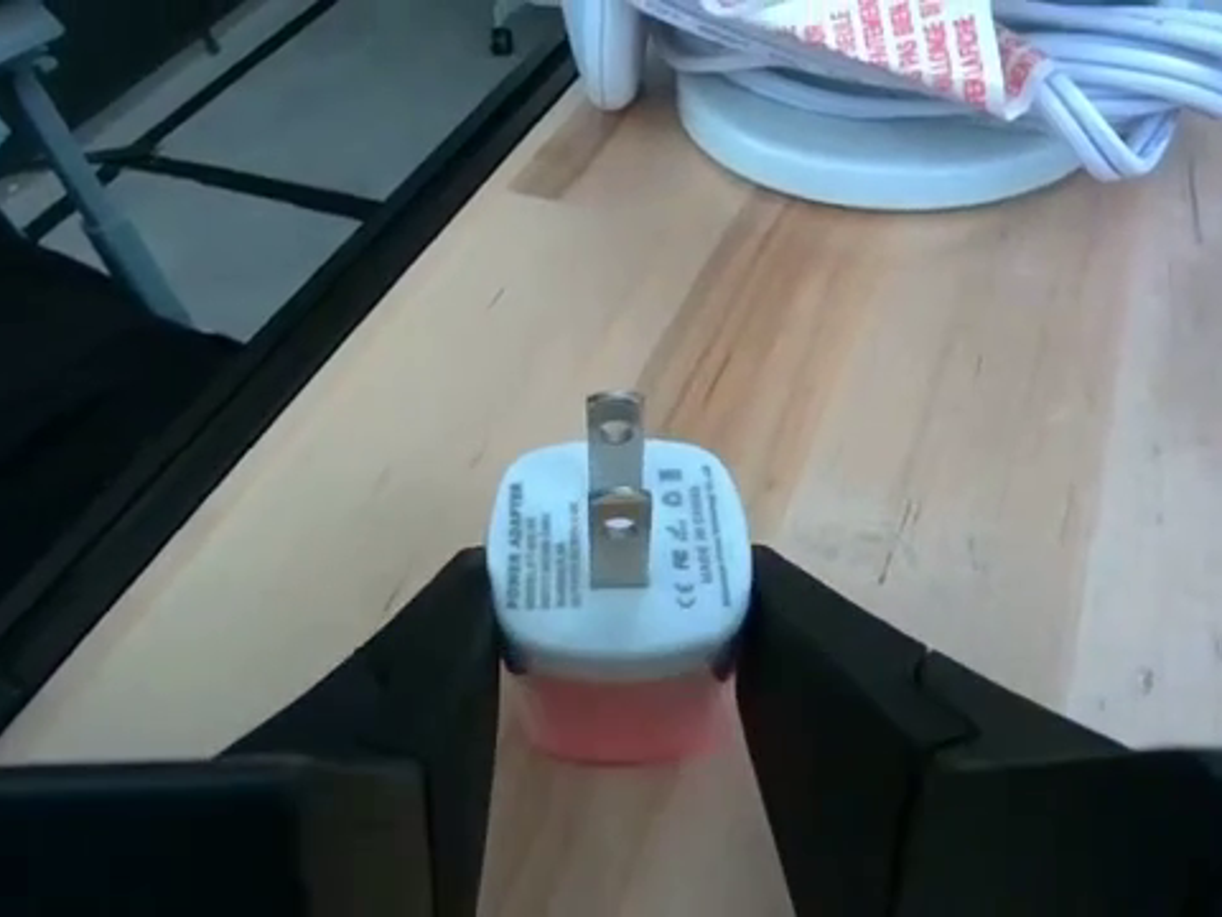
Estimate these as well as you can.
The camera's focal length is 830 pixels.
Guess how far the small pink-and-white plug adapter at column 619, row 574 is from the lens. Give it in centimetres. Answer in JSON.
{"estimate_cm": 9.2}
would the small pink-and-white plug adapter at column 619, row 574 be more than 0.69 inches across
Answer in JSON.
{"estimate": true}
